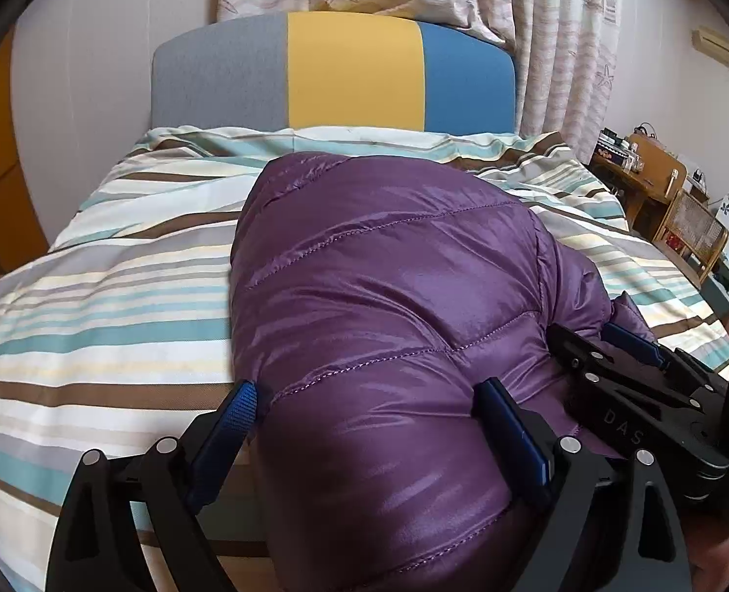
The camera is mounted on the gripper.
> how far away is the surface at 203,479 from the surface at 387,418
approx. 5.7 cm
> how far away is the surface at 466,450 from the surface at 387,193
approx. 11.8 cm
> how far away is the surface at 441,184 from the surface at 552,116
approx. 122.4 cm
> Which has the larger depth value, the surface at 387,193 or the surface at 387,418?
the surface at 387,193
